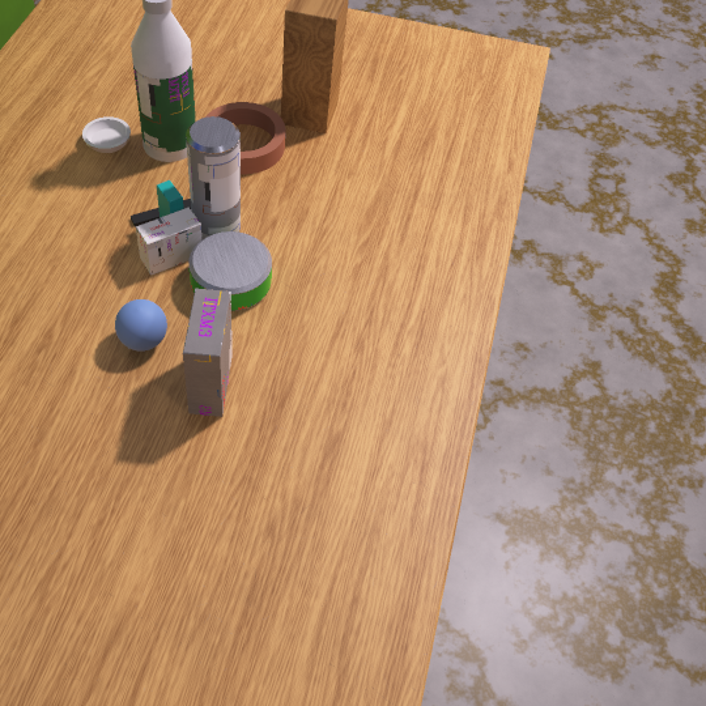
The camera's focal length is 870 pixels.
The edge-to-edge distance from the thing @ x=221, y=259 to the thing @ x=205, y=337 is 0.051 metres.
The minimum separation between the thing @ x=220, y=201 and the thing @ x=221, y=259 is 0.010 metres.
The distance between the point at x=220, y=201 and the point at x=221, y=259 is 0.060 metres.
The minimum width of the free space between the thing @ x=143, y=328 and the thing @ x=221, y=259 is 0.048 metres.
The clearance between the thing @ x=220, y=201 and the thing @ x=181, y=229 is 0.005 metres.
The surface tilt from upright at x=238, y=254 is 90 deg.
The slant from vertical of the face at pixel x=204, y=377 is 0 deg.
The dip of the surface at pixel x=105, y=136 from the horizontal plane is 1 deg.
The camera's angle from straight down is 36 deg.
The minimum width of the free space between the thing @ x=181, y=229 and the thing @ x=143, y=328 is 0.060 metres.
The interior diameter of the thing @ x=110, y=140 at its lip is 0.048 metres.
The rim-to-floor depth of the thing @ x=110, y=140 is 0.010 metres.
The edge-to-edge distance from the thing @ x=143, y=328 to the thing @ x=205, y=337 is 0.033 metres.
